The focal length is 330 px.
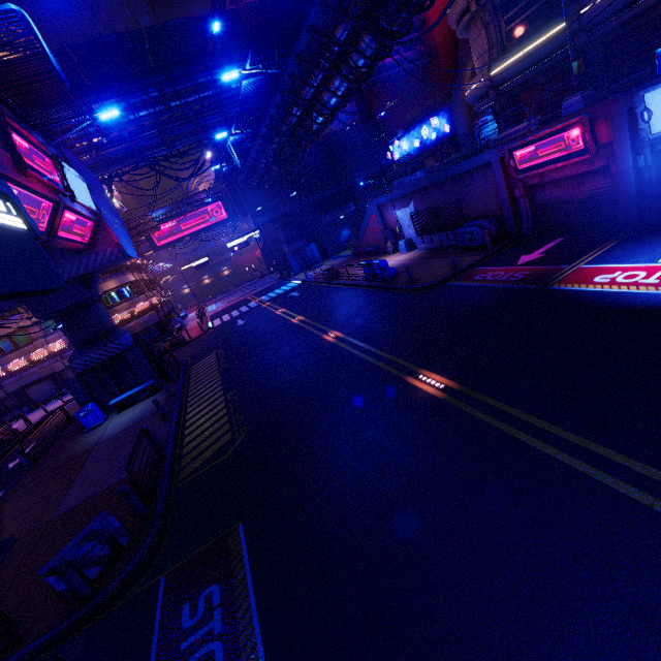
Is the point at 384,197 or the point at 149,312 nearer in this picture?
the point at 384,197

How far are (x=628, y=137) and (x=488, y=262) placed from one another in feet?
21.3

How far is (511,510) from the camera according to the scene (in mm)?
5219

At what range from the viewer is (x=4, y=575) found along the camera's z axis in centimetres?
887

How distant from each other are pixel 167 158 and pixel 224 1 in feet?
190

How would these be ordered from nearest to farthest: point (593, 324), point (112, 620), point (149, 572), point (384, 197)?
point (112, 620) < point (149, 572) < point (593, 324) < point (384, 197)

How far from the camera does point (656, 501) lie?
4.55m

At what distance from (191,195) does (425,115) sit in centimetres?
3438

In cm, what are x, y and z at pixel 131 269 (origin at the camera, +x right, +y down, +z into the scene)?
(-2081, -643, 3459)

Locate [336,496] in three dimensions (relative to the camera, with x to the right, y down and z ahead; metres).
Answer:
(0.12, 3.48, 6.94)

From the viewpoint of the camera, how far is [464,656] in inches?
155

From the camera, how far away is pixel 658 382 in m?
6.24

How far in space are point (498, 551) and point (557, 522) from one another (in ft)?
3.15

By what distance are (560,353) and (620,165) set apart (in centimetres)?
952

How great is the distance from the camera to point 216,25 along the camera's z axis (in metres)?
22.2

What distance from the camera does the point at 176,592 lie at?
21.0 feet

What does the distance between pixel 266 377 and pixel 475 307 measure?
9.08 metres

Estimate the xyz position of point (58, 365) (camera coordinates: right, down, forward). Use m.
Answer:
(-25.17, 3.20, 30.56)

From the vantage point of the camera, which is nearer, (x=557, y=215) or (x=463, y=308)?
(x=463, y=308)

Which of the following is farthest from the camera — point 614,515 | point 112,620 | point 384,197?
point 384,197

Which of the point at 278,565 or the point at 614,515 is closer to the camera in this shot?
the point at 614,515

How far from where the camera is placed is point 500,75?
1948cm

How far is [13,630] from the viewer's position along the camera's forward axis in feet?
22.8
